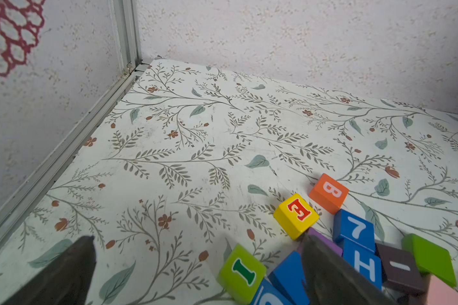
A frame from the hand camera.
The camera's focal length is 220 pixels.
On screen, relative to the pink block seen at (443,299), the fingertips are higher.
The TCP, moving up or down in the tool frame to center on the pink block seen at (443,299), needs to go 10.2 cm down.
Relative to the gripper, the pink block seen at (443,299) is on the right.
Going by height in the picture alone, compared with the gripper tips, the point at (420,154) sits higher.
